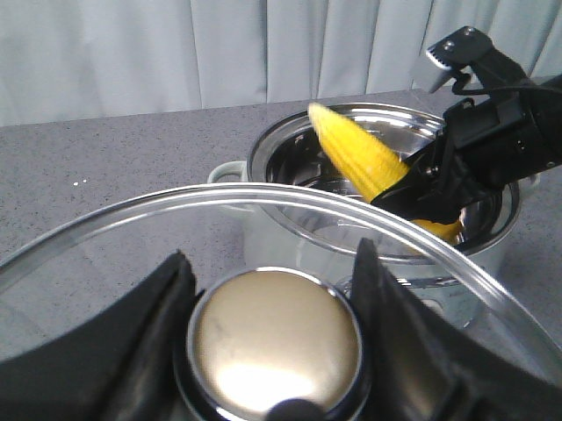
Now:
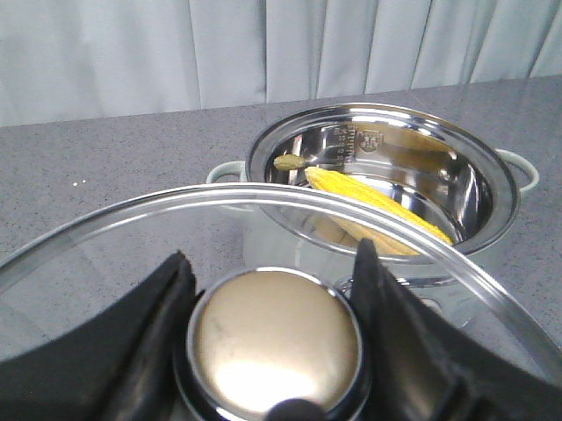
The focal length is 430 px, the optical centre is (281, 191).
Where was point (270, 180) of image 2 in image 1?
[271, 180]
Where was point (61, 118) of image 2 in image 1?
[61, 118]
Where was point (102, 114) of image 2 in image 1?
[102, 114]
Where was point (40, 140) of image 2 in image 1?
[41, 140]
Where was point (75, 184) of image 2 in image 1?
[75, 184]
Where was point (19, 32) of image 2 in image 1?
[20, 32]
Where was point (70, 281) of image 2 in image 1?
[71, 280]
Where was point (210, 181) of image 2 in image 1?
[211, 180]
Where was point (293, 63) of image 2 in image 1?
[294, 63]
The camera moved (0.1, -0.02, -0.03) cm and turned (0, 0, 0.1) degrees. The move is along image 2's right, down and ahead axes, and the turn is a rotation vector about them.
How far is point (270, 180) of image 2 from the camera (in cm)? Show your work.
Match in image 1: (271, 180)
Lens distortion: small
Without the rotation = (271, 180) rotated by (0, 0, -0.1) degrees = (271, 180)
Shift in x = 271 − 270 = 1 px, too small to triangulate
Estimated depth ≈ 40.1 cm
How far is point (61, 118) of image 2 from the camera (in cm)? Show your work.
Match in image 1: (61, 118)
Lens distortion: small
Without the rotation = (61, 118) rotated by (0, 0, -0.1) degrees = (61, 118)
Shift in x = 61 − 61 = 0 px, too small to triangulate
Estimated depth ≈ 71.0 cm
